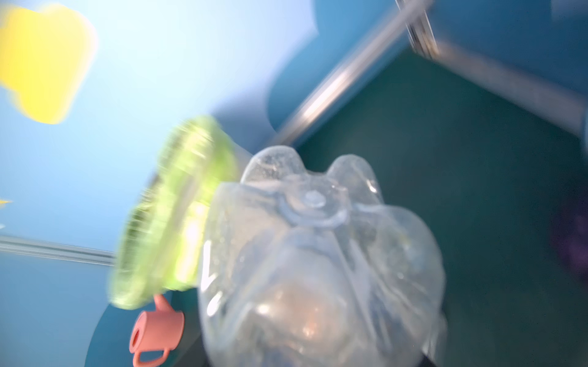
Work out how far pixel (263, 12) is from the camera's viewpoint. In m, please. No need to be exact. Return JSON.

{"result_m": 0.41}

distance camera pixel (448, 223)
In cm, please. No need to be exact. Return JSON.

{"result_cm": 30}

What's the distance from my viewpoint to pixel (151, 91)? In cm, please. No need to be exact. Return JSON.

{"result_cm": 46}

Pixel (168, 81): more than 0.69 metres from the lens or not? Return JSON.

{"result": false}

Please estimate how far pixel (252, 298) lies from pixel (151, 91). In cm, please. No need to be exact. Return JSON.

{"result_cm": 54}

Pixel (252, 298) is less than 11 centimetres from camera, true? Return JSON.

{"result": true}

